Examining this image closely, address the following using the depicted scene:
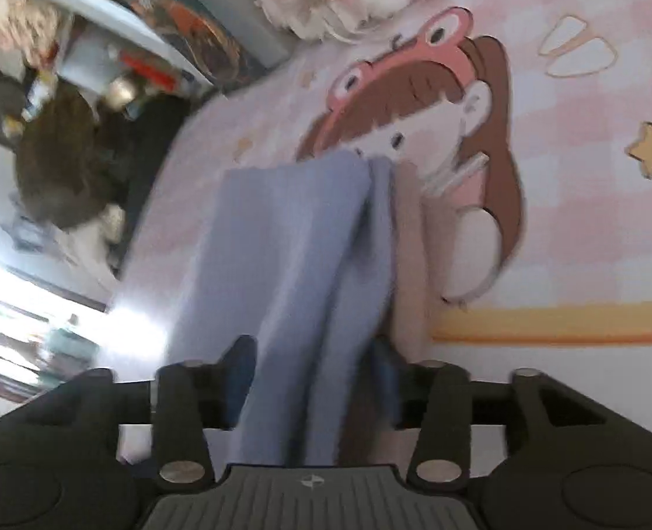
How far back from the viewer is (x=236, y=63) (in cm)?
47.5

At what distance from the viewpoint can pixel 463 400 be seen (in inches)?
3.17

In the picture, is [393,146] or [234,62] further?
[234,62]

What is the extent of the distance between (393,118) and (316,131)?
9.0 centimetres

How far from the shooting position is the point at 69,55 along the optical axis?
2.597 feet

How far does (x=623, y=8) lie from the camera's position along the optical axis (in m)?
0.151

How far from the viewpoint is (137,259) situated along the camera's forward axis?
64.3 centimetres

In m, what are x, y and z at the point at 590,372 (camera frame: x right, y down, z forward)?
(0.092, 0.038, 0.128)

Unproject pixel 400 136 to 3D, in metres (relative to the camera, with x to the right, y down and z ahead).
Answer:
(0.046, -0.078, 0.256)

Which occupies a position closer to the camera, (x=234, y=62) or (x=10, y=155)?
(x=234, y=62)

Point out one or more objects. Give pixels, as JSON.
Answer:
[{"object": "cloth", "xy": [301, 261]}]

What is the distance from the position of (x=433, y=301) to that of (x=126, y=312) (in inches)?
20.59

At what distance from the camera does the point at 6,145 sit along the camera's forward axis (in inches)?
83.72

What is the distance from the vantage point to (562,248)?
6.02 inches

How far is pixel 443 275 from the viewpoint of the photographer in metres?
0.196

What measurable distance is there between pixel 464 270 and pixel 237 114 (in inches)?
16.41

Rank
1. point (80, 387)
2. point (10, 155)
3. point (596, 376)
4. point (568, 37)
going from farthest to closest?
point (10, 155), point (568, 37), point (596, 376), point (80, 387)

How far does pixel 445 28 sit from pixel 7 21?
708 mm
